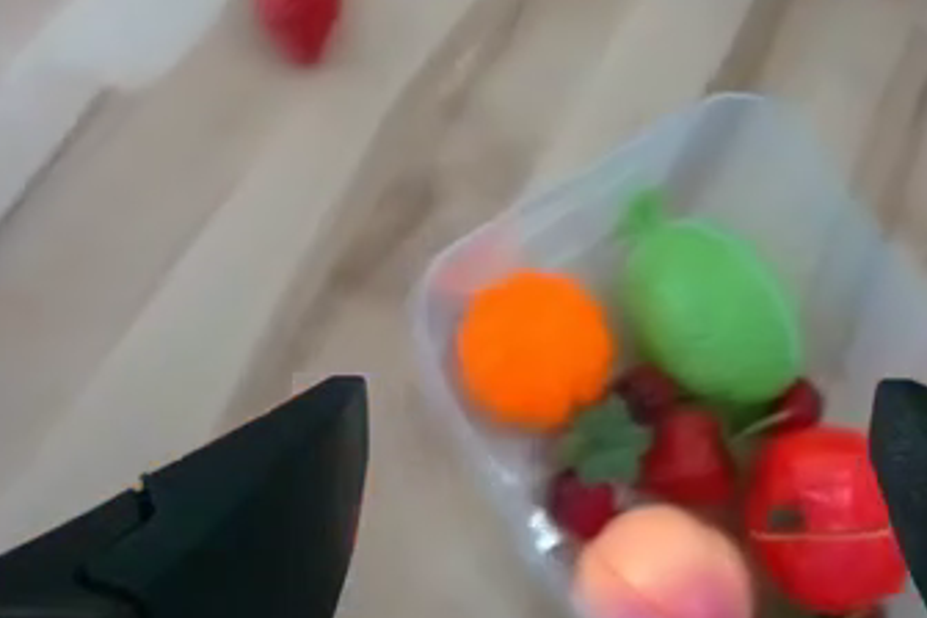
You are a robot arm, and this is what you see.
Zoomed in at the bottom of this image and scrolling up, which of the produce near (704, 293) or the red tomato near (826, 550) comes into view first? The red tomato.
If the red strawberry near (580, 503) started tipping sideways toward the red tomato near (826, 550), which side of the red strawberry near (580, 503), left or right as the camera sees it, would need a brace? Right.
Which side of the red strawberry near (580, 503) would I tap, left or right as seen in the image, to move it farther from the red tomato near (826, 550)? Right.
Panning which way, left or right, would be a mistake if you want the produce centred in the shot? Left.
